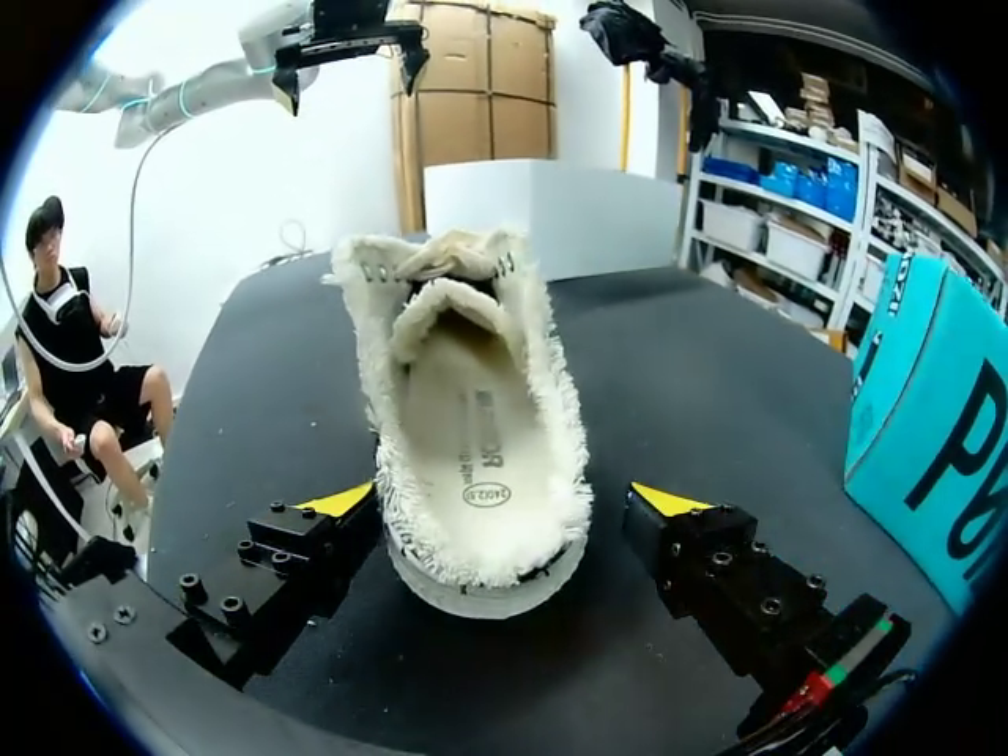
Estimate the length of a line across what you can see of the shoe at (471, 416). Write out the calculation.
Real size ≈ 7.1 cm
Endpoints: (378, 439), (577, 391)
Size in the image = √((577 - 378)² + (439 - 391)²) = 205 px
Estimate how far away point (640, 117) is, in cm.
152.4
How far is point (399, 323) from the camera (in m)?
0.13
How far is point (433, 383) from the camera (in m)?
0.13
